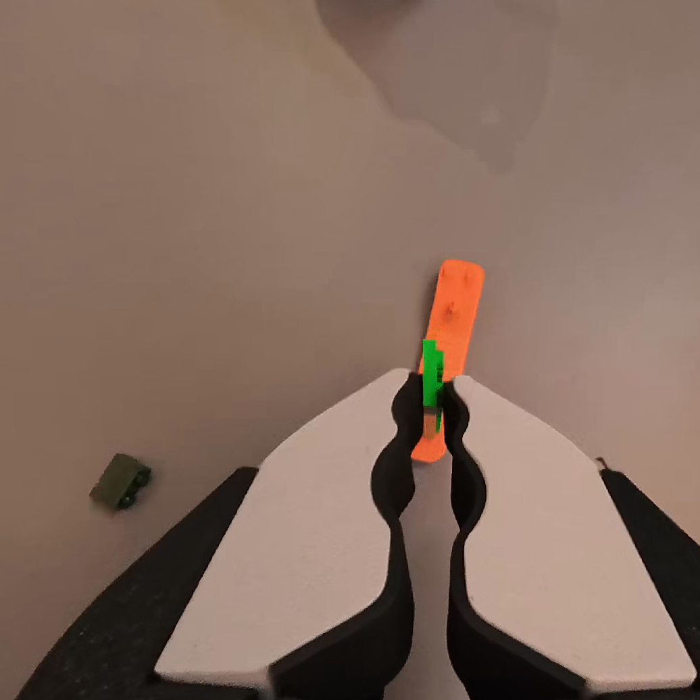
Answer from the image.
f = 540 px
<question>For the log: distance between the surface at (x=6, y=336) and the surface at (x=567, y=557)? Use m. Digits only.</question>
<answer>0.210</answer>
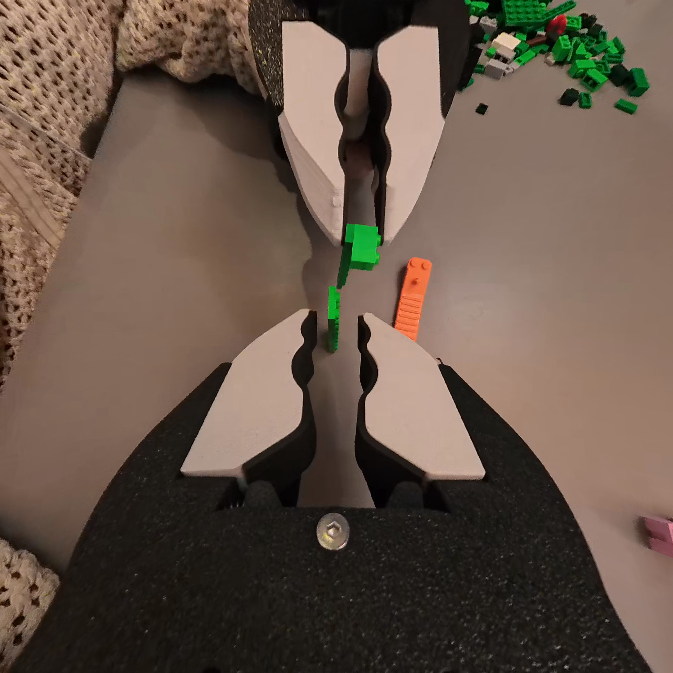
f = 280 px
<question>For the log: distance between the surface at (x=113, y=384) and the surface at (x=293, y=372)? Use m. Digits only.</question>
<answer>0.154</answer>
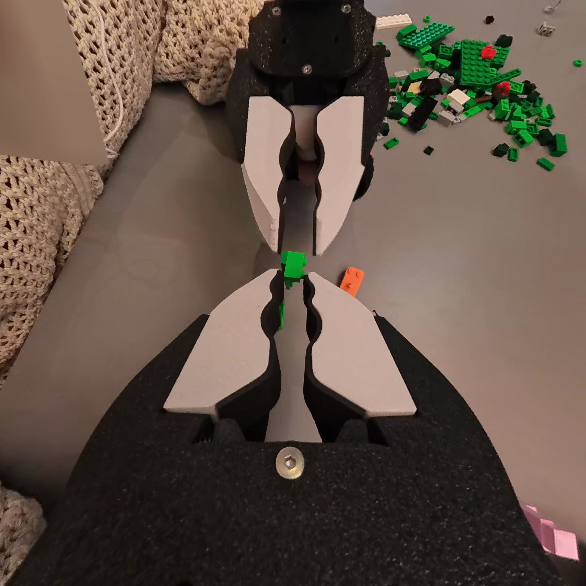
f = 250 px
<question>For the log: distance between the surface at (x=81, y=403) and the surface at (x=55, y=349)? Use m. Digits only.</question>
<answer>0.051</answer>
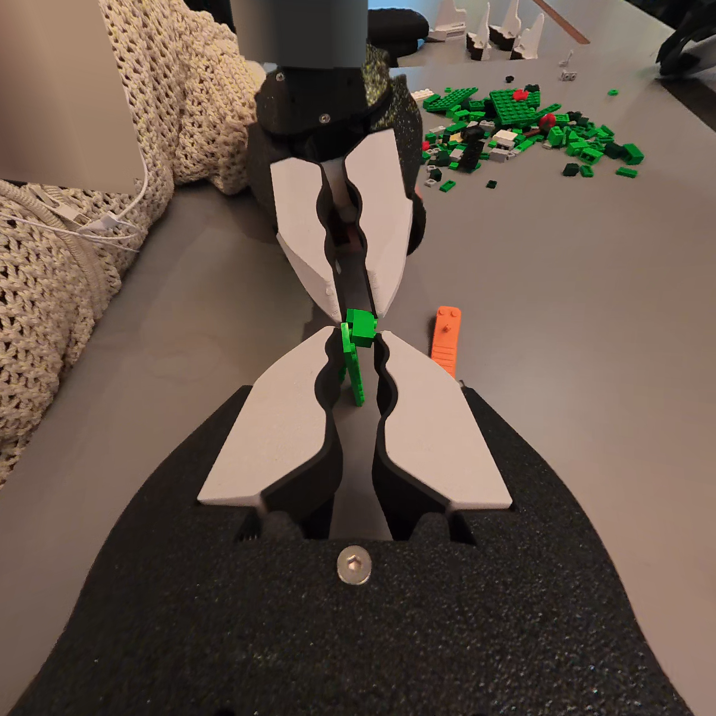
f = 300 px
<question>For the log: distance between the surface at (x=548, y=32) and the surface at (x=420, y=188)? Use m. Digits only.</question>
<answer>0.618</answer>
